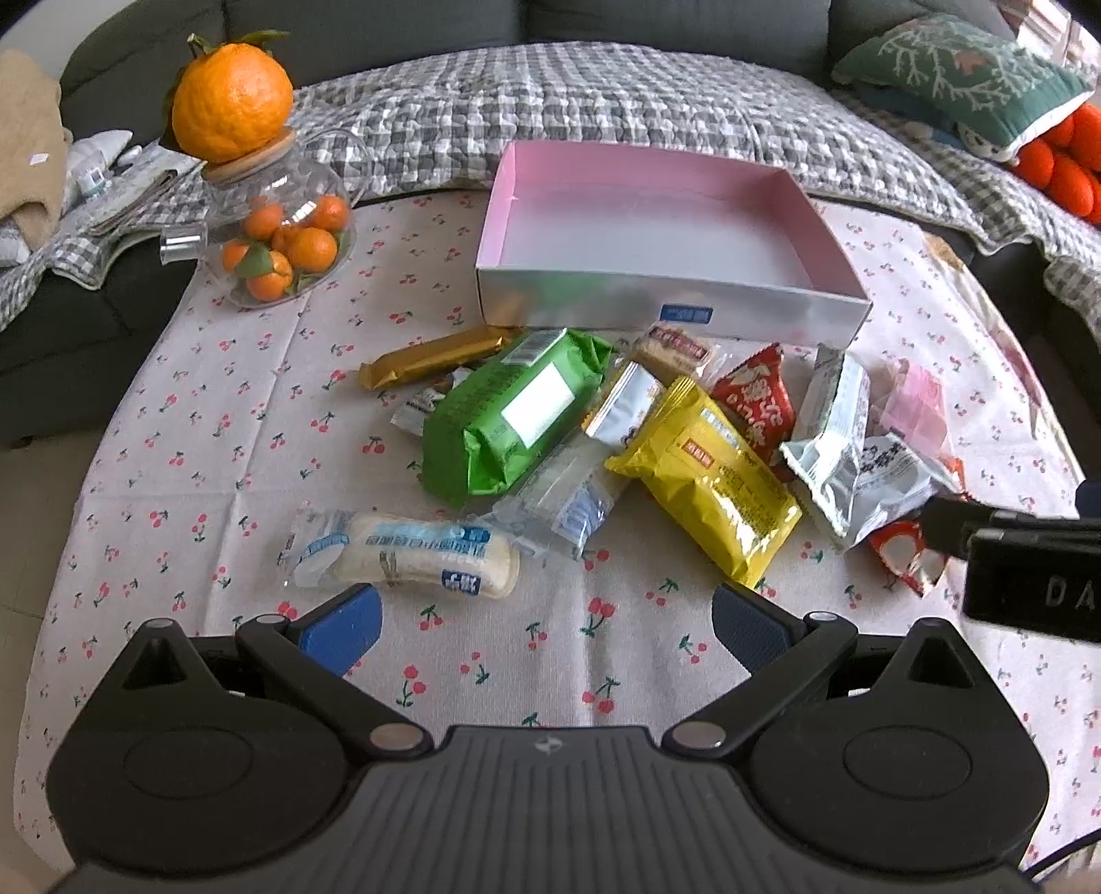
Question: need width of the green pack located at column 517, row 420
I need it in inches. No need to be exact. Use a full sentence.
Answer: The width of the green pack located at column 517, row 420 is 2 inches.

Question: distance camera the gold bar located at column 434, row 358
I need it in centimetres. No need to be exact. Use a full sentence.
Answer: The camera is separated from the gold bar located at column 434, row 358 by 29 centimetres.

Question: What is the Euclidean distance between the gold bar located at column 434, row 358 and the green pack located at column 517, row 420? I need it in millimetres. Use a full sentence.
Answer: The straight-line distance between the gold bar located at column 434, row 358 and the green pack located at column 517, row 420 is 93 millimetres.

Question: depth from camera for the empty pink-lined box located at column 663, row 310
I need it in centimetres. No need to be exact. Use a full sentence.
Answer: From where the picture was taken, the empty pink-lined box located at column 663, row 310 is about 29 centimetres away.

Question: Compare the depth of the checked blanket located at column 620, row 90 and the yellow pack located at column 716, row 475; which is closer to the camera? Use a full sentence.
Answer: Between the checked blanket located at column 620, row 90 and the yellow pack located at column 716, row 475, the lens is nearest to the yellow pack.

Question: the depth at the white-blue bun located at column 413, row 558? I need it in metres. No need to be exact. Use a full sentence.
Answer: The range from the camera to the white-blue bun located at column 413, row 558 is 0.21 metres.

